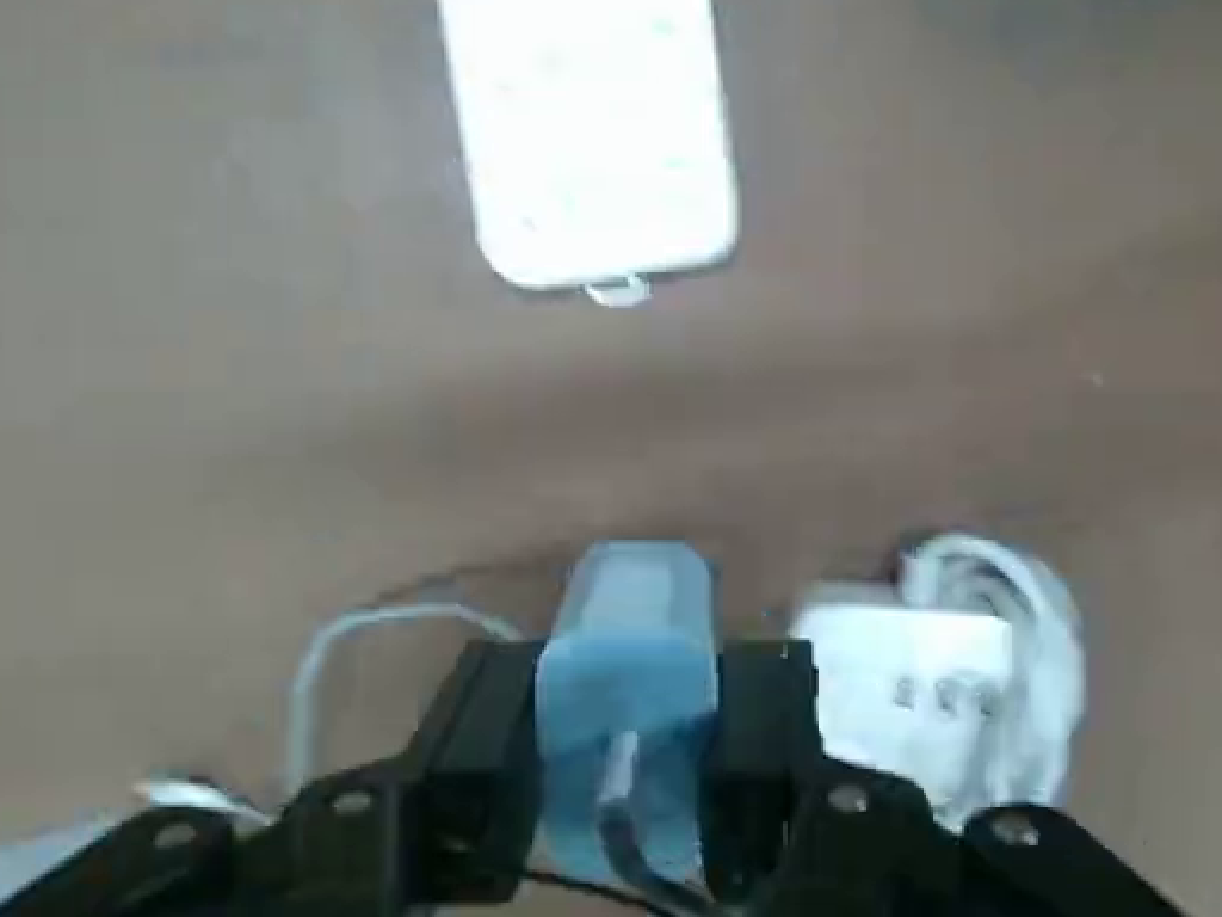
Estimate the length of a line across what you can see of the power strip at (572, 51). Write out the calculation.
Actual size ≈ 8.3 cm
Edges: (449, 69), (714, 32)
Size in the image = √((714 − 449)² + (69 − 32)²) = 268 px
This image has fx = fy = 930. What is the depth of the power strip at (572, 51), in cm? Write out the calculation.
Depth = focal length × actual size ÷ size in the image = 930 × 8.3 ÷ 268 = 28.8 cm
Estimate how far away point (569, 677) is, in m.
0.126
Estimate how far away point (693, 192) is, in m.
0.296
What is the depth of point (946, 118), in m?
0.326
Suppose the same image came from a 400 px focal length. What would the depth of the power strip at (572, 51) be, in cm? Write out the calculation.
Depth = focal length × actual size ÷ size in the image = 400 × 8.3 ÷ 268 = 12.4 cm
